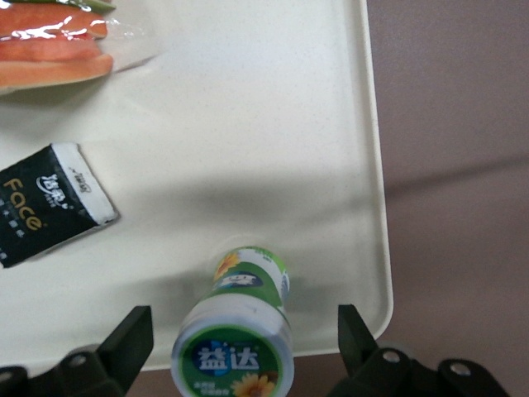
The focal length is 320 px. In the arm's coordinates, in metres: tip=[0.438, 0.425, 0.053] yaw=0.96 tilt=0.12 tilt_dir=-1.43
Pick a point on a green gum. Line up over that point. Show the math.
Green gum: at (240, 331)
Going straight down, the gripper lands at: (248, 308)
Gap right in the picture ≈ 0.001 m
Gap up in the picture ≈ 0.008 m (measured in the arm's xy plane; from this camera angle, the point appears below the landing spot)
Picture right, in the arm's axes = (cos(yaw), sin(yaw)) = (cos(0.96), sin(0.96)) = (0.574, 0.819)
Picture up, in the arm's axes = (-sin(yaw), cos(yaw)) = (-0.819, 0.574)
Move = gap right · picture right + gap up · picture up = 0.001 · (0.574, 0.819) + 0.008 · (-0.819, 0.574) = (-0.006, 0.005) m
Goal = tip + move = (0.438, 0.425) + (-0.006, 0.005) = (0.432, 0.430) m
Length of the move = √((-0.006)² + 0.005²) = 0.008 m
Lined up before the move (within 0.02 m)? 0.008 < 0.02, so yes
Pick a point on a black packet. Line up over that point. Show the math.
Black packet: at (50, 203)
Going straight down, the gripper lands at: (248, 308)
Gap right in the picture ≈ -0.122 m
Gap up in the picture ≈ 0.045 m
Picture right, in the arm's axes = (cos(yaw), sin(yaw)) = (cos(0.96), sin(0.96)) = (0.574, 0.819)
Picture up, in the arm's axes = (-sin(yaw), cos(yaw)) = (-0.819, 0.574)
Move = gap right · picture right + gap up · picture up = -0.122 · (0.574, 0.819) + 0.045 · (-0.819, 0.574) = (-0.107, -0.074) m
Goal = tip + move = (0.438, 0.425) + (-0.107, -0.074) = (0.331, 0.351) m
Length of the move = √((-0.107)² + (-0.074)²) = 0.130 m
Lined up before the move (within 0.02 m)? 0.130 ≥ 0.02, so no
